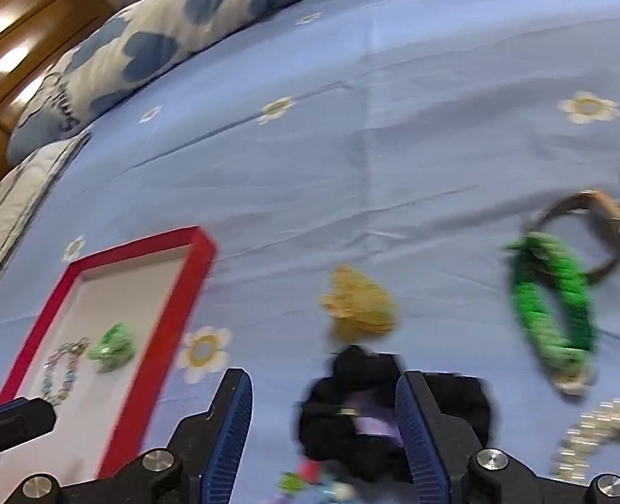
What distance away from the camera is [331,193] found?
0.323 metres

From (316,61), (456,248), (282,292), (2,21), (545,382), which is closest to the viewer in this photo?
(545,382)

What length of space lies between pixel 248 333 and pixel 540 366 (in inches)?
7.00

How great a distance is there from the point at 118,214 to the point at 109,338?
22.2cm

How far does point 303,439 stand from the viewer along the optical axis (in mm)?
173

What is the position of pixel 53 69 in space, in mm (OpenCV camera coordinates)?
(-736, -532, 968)

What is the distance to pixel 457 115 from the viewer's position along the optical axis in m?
0.316

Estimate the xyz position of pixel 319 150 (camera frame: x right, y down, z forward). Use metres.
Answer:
(0.009, -0.091, 0.369)

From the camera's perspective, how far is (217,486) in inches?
3.00

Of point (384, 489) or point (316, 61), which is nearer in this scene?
point (384, 489)

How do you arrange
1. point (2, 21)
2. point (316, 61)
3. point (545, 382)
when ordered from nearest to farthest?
point (545, 382) < point (316, 61) < point (2, 21)

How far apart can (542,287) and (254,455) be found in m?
0.174

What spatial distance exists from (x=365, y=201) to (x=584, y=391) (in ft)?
0.641

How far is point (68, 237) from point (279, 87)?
1.186 ft

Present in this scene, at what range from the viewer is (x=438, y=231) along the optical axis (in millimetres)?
253

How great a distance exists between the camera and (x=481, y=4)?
43.8 centimetres

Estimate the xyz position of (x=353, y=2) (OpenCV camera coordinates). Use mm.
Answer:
(71, -425, 624)

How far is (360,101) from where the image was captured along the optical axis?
392 mm

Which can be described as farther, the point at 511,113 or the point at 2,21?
the point at 2,21

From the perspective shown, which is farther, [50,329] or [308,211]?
[50,329]

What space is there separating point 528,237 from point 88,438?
328 millimetres

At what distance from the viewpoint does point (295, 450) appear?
0.653ft

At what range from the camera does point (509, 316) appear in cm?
19.6
